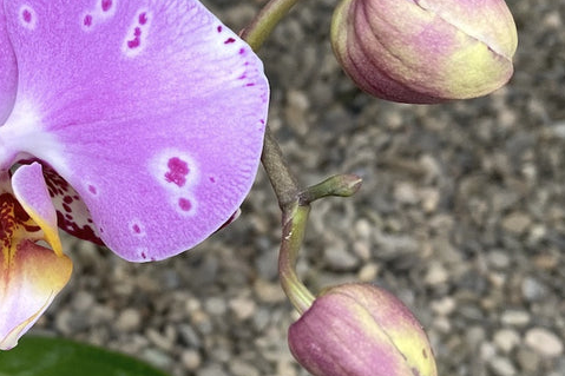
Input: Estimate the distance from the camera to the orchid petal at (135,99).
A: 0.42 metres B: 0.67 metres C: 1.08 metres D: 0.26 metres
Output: D: 0.26 metres
